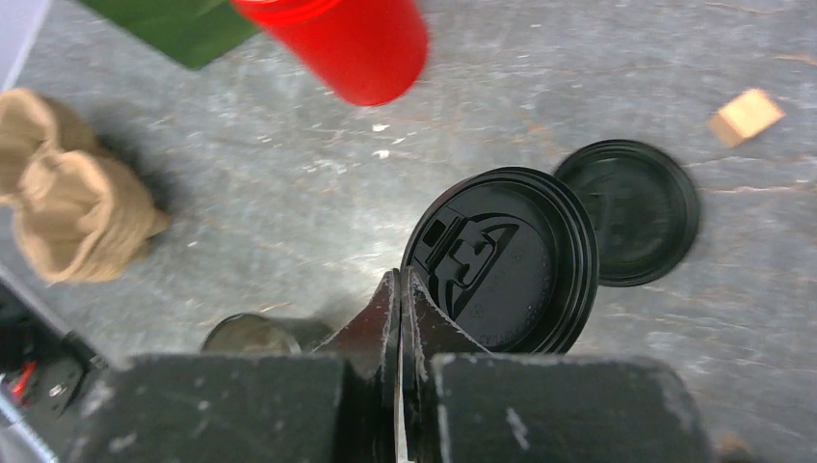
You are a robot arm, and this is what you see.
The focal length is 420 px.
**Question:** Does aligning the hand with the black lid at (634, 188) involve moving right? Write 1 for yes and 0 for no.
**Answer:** 1

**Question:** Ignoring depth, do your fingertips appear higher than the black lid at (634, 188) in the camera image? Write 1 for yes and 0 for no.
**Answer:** 0

